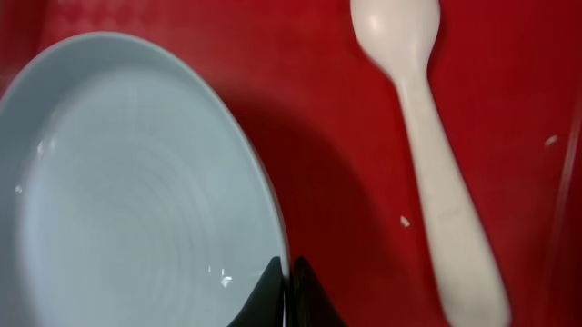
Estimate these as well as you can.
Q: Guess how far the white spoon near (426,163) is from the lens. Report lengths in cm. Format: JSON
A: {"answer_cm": 12.1}
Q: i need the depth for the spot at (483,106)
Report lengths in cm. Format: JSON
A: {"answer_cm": 12.1}
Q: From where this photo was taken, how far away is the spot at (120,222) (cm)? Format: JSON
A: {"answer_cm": 13.6}
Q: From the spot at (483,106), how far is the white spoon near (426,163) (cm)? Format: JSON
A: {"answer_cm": 3.3}
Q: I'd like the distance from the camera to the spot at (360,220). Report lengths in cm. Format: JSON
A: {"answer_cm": 12.9}
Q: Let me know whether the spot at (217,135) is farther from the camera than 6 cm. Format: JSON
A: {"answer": true}
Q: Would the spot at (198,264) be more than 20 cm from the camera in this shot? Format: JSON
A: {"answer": false}
